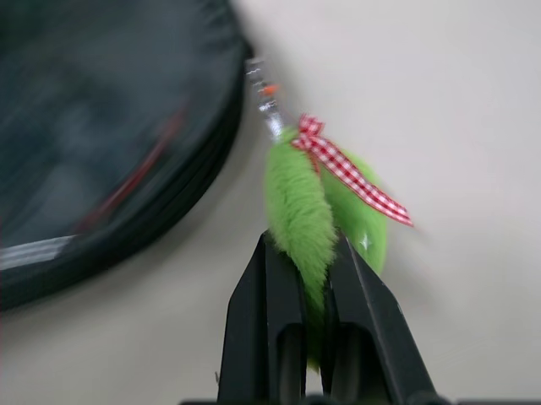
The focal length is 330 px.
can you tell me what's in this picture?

a black gripper is holding a fuzzy green item with a checkered ribbon over a pale surface, with a dark rounded object off to the left.

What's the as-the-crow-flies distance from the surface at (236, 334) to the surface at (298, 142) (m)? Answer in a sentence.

That's roughly 0.054 metres.

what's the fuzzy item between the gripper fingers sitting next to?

it's next to a dark, rounded object on the left.

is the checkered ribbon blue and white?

no, it's red and white

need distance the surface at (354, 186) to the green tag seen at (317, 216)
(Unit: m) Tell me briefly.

Roughly 0.043 metres.

